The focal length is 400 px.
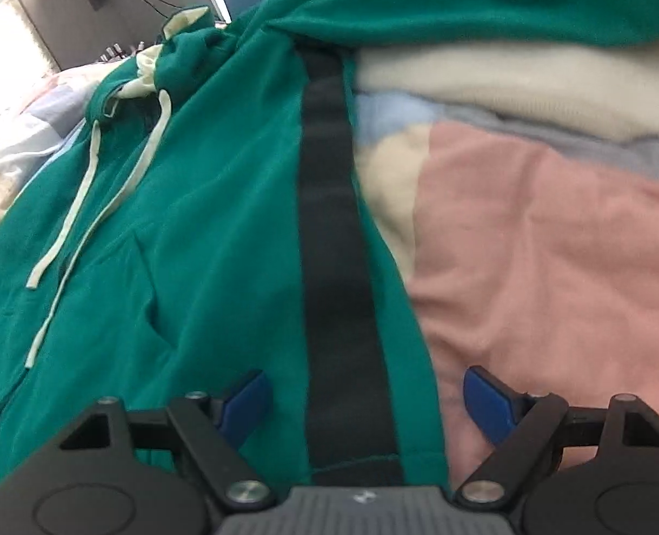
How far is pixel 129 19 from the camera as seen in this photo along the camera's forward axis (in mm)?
1307

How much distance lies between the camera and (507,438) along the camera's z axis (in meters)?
0.069

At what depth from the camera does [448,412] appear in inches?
5.28

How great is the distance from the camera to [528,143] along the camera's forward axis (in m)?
0.190

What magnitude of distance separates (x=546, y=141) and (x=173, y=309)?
0.781 ft

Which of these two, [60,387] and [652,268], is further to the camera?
[60,387]

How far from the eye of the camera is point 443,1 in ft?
0.761

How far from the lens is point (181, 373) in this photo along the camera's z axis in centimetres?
17.4

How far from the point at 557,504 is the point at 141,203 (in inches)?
13.69

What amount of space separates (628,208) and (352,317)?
0.463 feet

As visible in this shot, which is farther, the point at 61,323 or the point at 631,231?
the point at 61,323

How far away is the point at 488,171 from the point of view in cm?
18.9

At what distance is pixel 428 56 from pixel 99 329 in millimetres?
299

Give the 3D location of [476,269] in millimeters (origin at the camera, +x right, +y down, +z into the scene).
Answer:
(62, 0, 162)

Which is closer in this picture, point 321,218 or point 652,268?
point 652,268

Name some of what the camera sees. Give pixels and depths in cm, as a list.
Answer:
- hoodie [188, 228]: 24.9 cm

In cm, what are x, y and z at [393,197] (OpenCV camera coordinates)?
(3.3, -3.7, 20.3)

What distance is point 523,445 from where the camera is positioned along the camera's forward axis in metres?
0.066
